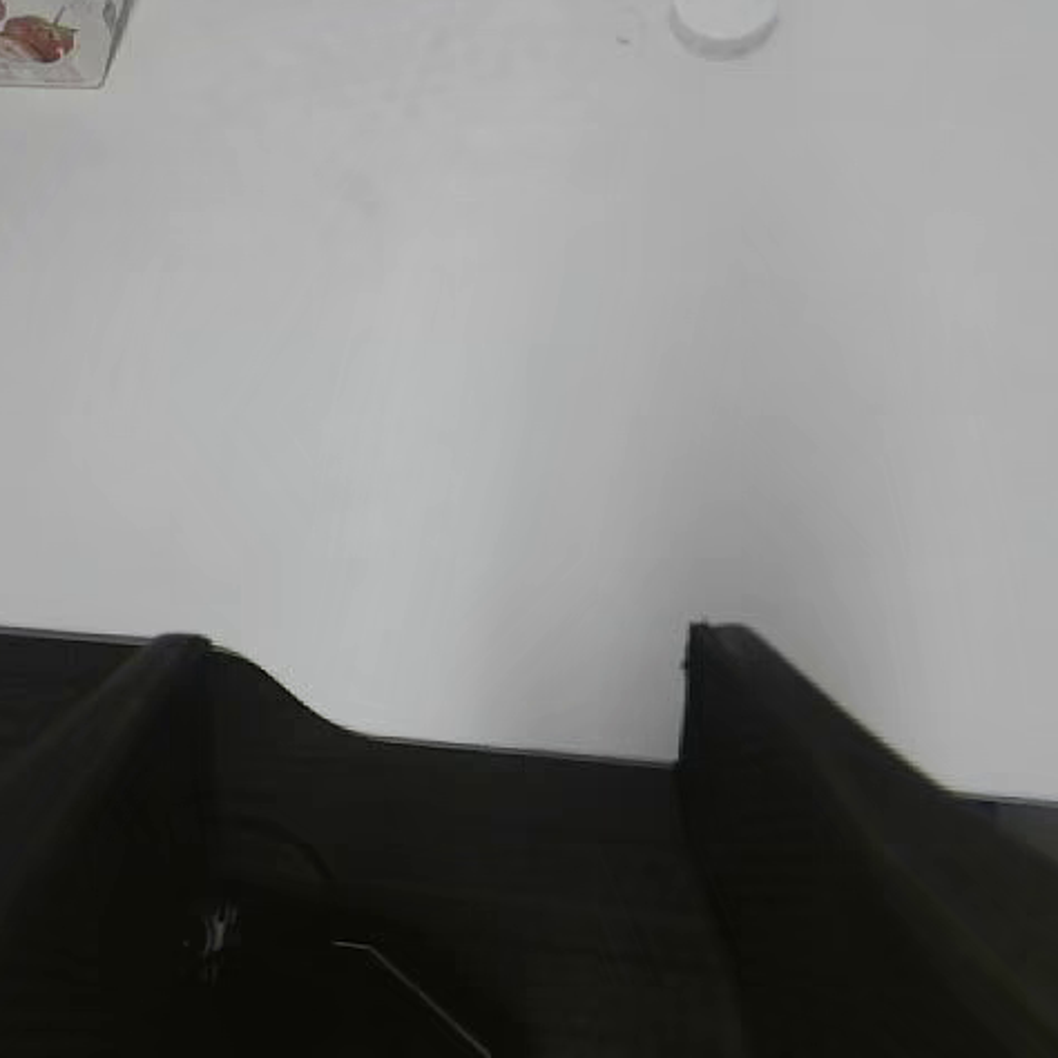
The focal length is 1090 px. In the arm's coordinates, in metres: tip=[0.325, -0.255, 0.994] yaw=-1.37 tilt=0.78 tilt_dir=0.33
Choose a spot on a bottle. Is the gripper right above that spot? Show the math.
Bottle: at (27, 39)
Going straight down, the gripper lands at: (558, 857)
Offset right in the image ≈ -0.174 m
Offset up in the image ≈ 0.274 m
Image right, in the arm's axes = (cos(yaw), sin(yaw)) = (cos(-1.37), sin(-1.37)) = (0.199, -0.980)
Image up, in the arm's axes = (-sin(yaw), cos(yaw)) = (0.980, 0.199)
Move = offset right × image right + offset up × image up = -0.174 × (0.199, -0.980) + 0.274 × (0.980, 0.199) = (0.234, 0.225) m
New position = tip + move = (0.325, -0.255) + (0.234, 0.225) = (0.559, -0.030) m
Distance to move = √(0.234² + 0.225²) = 0.325 m
Lined up (within 0.02 m)? 0.325 ≥ 0.02, so no
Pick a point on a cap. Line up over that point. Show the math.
Cap: at (726, 21)
Going straight down, the gripper lands at: (558, 857)
Offset right in the image ≈ 0.083 m
Offset up in the image ≈ 0.282 m
Image right, in the arm's axes = (cos(yaw), sin(yaw)) = (cos(-1.37), sin(-1.37)) = (0.199, -0.980)
Image up, in the arm's axes = (-sin(yaw), cos(yaw)) = (0.980, 0.199)
Move = offset right × image right + offset up × image up = 0.083 × (0.199, -0.980) + 0.282 × (0.980, 0.199) = (0.293, -0.025) m
New position = tip + move = (0.325, -0.255) + (0.293, -0.025) = (0.618, -0.280) m
Distance to move = √(0.293² + (-0.025)²) = 0.294 m
Already lined up (within 0.02 m)? 0.294 ≥ 0.02, so no
